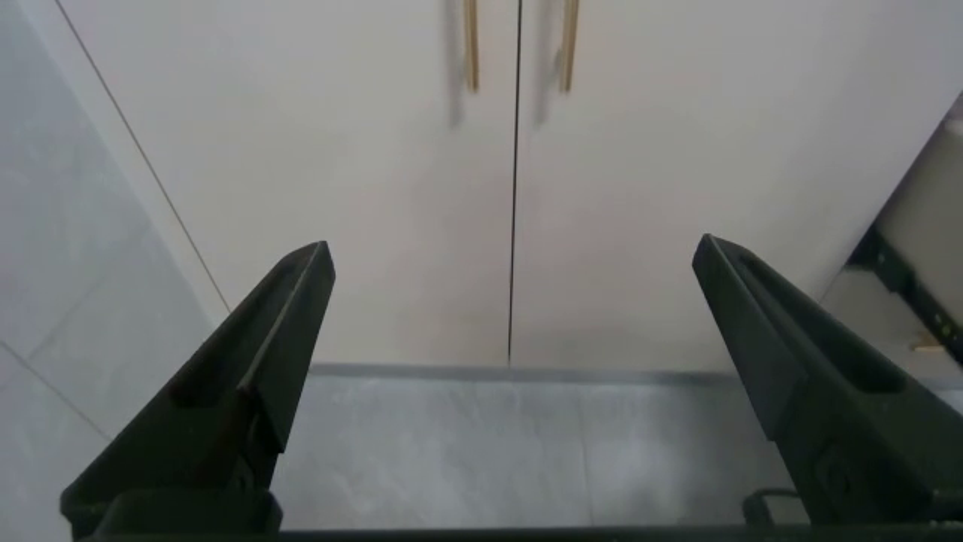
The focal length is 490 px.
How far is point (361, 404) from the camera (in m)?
0.818
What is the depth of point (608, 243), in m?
0.560
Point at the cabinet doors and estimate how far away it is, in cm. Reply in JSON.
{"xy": [632, 179], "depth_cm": 50.1}
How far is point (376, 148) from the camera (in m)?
0.491
